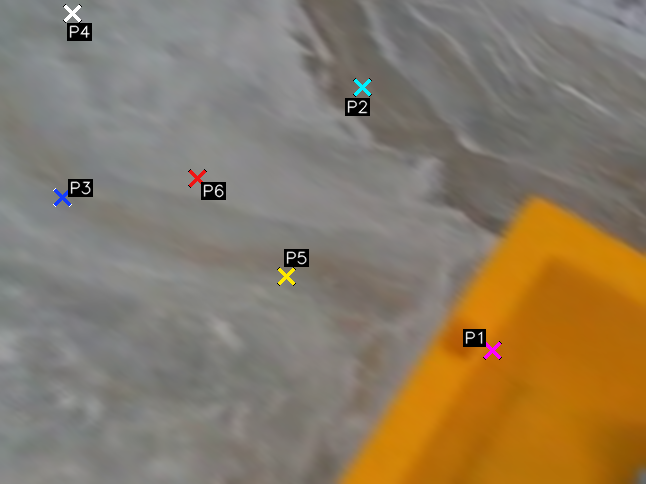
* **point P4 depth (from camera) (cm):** 32.9
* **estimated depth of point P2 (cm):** 30.7
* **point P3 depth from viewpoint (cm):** 29.6
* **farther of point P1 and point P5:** point P5
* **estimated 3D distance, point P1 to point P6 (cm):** 13.7
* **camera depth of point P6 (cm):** 29.6
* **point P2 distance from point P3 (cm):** 9.3
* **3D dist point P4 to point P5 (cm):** 11.6
